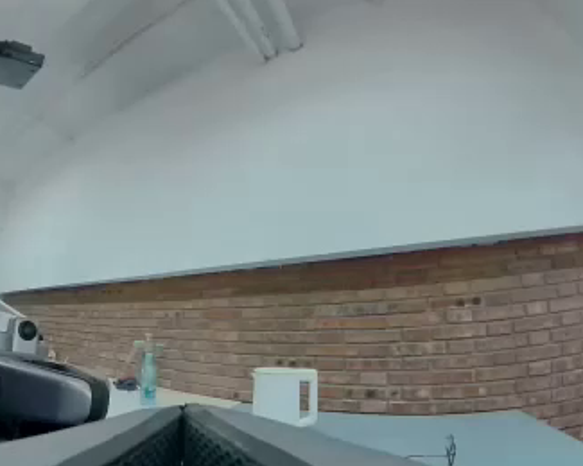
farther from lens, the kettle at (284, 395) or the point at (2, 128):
the point at (2, 128)
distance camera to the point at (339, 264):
130 cm
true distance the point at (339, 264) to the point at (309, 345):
39 cm
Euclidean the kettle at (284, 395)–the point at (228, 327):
68 cm
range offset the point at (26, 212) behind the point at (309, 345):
119 cm
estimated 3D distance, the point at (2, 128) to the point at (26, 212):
115 cm
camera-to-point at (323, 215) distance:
125 cm
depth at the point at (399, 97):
135 cm
